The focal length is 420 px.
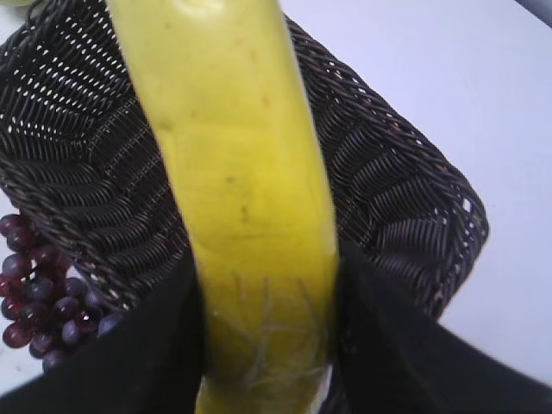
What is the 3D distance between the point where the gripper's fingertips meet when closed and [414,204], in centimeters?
12.9

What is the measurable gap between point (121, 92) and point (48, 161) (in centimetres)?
7.2

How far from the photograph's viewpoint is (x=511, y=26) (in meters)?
0.302

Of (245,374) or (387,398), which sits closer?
(387,398)

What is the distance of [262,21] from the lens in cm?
7.8

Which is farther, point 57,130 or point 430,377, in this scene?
point 57,130

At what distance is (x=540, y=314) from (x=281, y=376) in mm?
250

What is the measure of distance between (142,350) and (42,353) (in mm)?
236

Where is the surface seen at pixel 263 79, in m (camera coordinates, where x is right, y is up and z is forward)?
(-0.003, 0.021, 0.079)

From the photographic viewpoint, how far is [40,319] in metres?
0.262

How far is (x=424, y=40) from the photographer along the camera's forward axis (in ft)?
1.007

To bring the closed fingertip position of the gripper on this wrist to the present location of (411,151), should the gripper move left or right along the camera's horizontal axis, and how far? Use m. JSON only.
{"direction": "right", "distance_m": 0.065}

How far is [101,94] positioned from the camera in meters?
0.293

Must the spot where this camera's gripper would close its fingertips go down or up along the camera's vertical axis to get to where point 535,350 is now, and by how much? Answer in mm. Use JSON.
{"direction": "down", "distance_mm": 77}

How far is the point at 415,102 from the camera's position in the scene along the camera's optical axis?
30.2cm

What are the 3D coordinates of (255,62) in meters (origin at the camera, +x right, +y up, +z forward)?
(-0.004, 0.024, 0.078)

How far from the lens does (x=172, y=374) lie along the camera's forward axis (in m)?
0.075

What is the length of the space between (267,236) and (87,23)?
0.235m

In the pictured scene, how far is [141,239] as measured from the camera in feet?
0.875

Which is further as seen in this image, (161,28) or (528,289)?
(528,289)

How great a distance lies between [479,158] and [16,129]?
29.4cm

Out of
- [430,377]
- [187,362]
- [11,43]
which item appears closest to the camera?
[430,377]

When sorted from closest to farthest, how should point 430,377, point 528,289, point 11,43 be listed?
point 430,377
point 11,43
point 528,289

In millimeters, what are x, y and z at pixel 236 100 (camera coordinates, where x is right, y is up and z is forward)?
(-8, 17, 78)

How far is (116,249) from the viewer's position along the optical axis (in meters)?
0.235

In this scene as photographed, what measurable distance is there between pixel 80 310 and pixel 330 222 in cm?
22.7

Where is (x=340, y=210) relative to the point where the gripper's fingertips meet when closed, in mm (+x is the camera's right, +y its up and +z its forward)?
(41, 14, 149)
